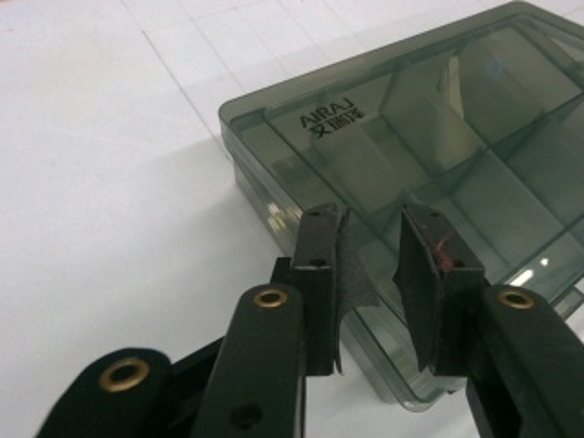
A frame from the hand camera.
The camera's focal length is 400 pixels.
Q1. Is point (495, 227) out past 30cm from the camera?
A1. no

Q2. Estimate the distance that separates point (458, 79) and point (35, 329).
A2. about 22.9cm

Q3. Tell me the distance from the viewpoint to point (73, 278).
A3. about 17.3cm

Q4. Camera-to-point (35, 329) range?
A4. about 16.3cm

